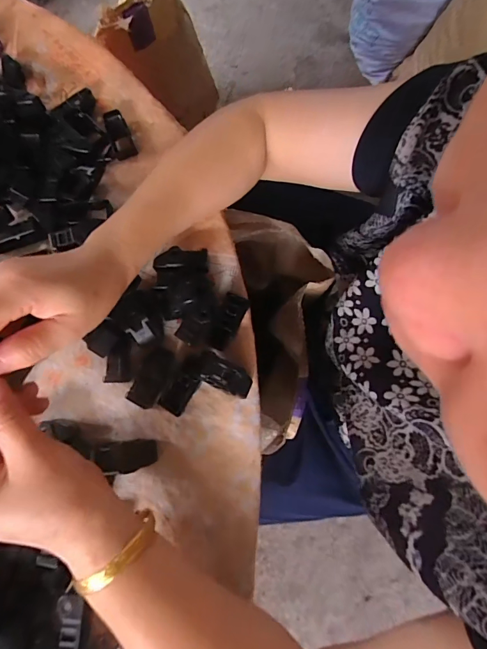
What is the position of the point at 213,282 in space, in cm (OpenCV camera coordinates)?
(-3.0, -4.3, 34.6)

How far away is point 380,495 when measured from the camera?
1.062ft

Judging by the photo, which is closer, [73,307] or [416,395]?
[73,307]

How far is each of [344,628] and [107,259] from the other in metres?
1.08

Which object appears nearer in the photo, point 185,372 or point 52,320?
point 52,320

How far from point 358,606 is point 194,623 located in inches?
36.40

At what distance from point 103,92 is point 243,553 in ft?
1.48

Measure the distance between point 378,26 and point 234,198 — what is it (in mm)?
1188

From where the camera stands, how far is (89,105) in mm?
351

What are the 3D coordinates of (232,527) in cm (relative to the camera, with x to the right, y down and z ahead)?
(-1.1, 14.9, 32.4)

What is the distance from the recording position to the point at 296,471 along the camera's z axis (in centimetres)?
55.9

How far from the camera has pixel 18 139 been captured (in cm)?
32.6

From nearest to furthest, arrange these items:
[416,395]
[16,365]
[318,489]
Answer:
[16,365]
[416,395]
[318,489]

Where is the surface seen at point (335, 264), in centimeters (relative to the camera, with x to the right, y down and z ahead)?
(10.6, -7.6, 44.2)

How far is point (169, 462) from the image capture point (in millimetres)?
329

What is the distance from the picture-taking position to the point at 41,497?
0.22 m

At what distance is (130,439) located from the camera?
329 millimetres

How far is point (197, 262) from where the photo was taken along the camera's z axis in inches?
13.13

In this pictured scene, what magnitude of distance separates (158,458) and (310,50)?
149.6 cm

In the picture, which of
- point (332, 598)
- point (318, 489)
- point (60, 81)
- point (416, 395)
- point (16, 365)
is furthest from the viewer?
point (332, 598)

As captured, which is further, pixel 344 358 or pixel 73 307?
pixel 344 358

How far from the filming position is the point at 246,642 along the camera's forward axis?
10.91 inches

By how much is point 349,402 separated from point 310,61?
4.264ft
